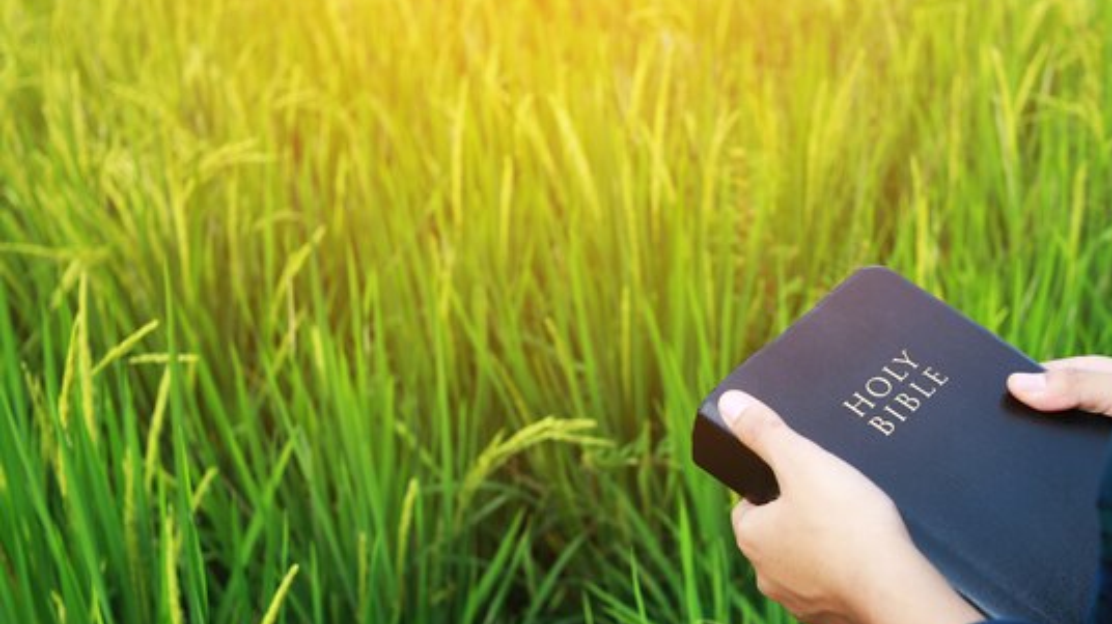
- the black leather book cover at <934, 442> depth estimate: 0.909 m.
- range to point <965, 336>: 0.959 m.
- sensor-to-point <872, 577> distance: 0.811 m.
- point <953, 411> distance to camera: 0.924 m.
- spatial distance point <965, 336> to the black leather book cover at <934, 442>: 0.072 m.
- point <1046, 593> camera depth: 0.858 m.
